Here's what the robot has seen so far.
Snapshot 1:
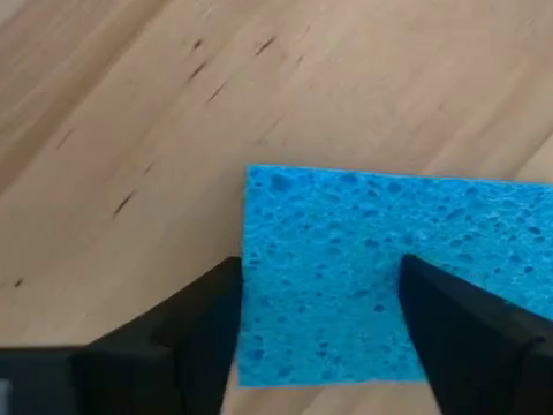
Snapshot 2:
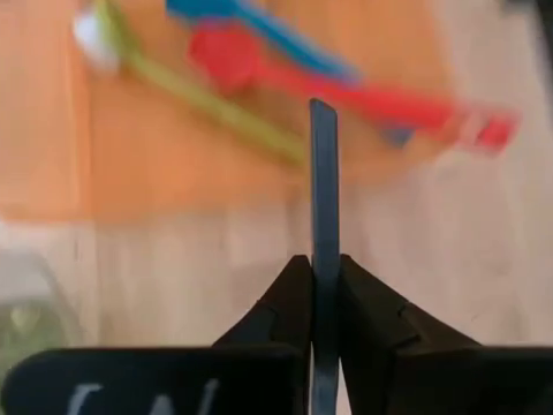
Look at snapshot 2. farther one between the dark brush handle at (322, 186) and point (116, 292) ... point (116, 292)
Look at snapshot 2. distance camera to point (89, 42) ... 25.5 centimetres
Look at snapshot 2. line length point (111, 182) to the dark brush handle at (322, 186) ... 21.6 centimetres
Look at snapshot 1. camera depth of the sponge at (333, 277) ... 10.3 centimetres
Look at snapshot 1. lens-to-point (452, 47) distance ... 11.5 centimetres
